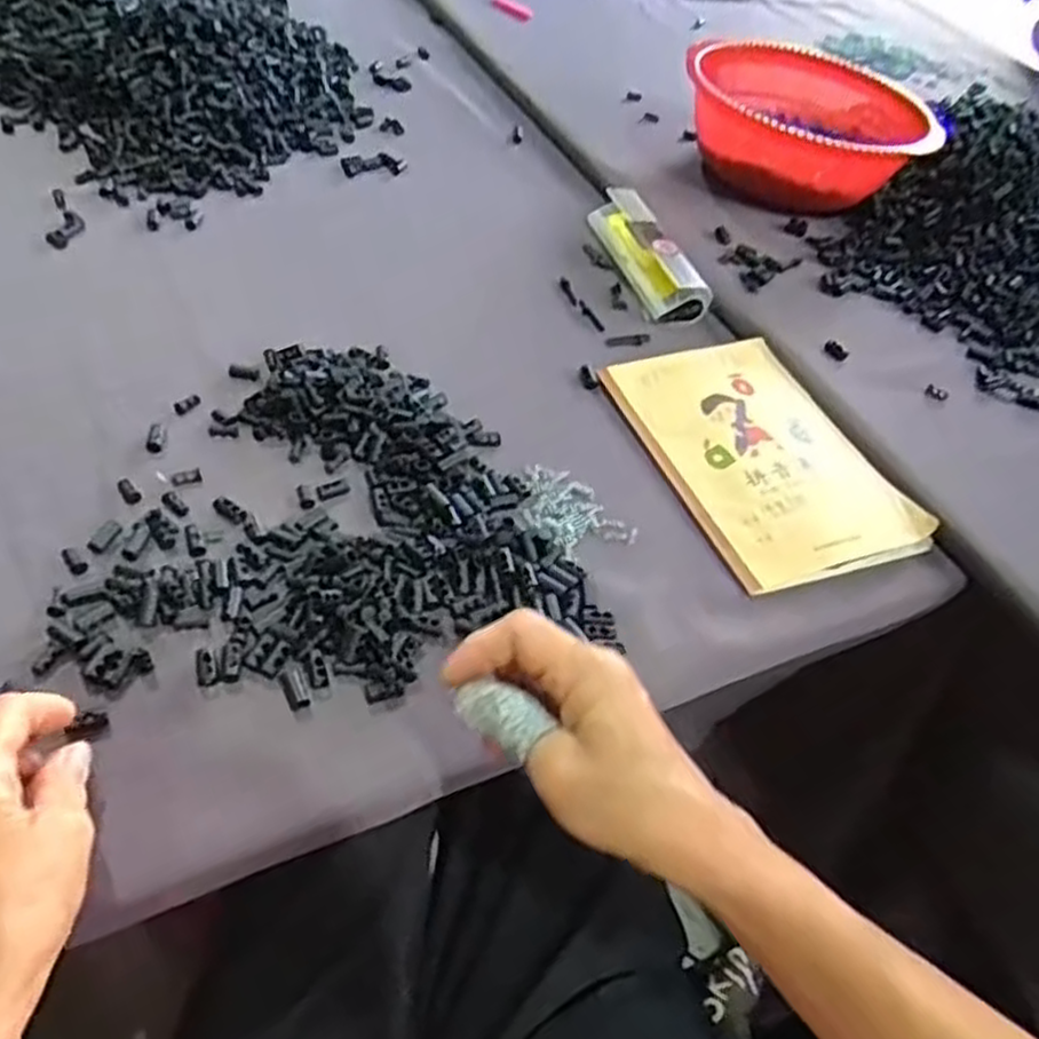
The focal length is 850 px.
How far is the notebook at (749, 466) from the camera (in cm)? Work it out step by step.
Edge pixels: (601, 372), (931, 545)
Real span ≈ 25.3 cm
Apparent span = sqrt((931 - 601)^2 + (545 - 372)^2) = 373 px
Distance from the camera = focal length * real span / apparent span = 850 * 25.3 / 373 = 57.7 cm
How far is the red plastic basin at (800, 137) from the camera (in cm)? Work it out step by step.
Edge pixels: (694, 126), (943, 127)
Real span ≈ 24.3 cm
Apparent span = sqrt((943 - 694)^2 + (127 - 126)^2) = 249 px
Distance from the camera = focal length * real span / apparent span = 850 * 24.3 / 249 = 83.0 cm
